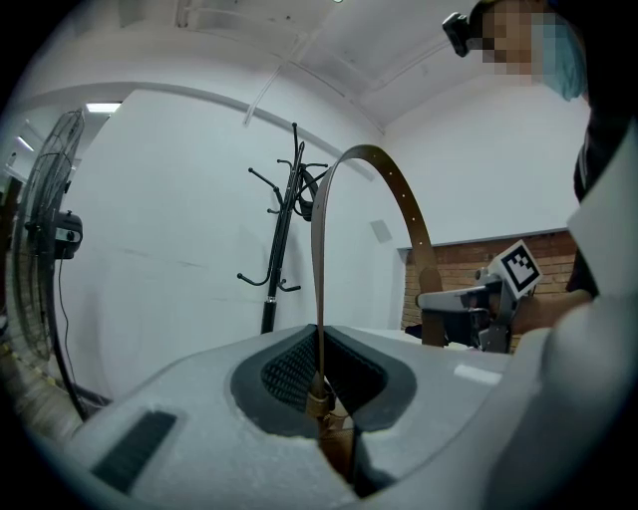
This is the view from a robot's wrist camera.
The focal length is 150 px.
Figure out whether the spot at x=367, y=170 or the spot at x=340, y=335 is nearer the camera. the spot at x=340, y=335
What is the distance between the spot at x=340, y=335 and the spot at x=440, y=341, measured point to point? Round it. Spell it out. twenty-two centimetres
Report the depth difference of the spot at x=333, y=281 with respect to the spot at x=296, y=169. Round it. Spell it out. forty-five centimetres
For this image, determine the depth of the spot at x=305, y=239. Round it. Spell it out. ninety-eight centimetres
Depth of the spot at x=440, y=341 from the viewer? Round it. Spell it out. eighteen centimetres
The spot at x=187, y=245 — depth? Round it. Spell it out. sixty-one centimetres
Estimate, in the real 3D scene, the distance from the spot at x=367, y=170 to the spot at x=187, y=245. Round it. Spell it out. one hundred fifty-four centimetres
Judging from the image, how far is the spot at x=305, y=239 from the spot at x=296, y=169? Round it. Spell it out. forty-five centimetres
